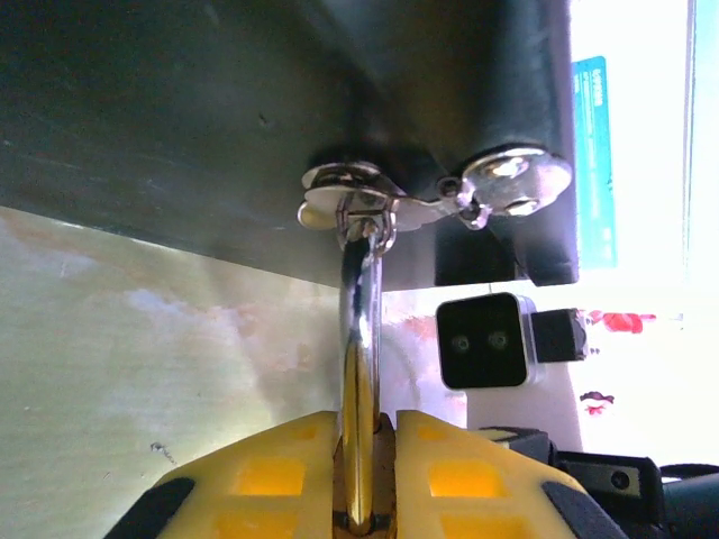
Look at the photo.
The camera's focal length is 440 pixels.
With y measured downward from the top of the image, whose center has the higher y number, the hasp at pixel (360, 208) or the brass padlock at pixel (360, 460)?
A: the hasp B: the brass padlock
B

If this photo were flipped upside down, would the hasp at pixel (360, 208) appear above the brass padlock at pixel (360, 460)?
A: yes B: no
B

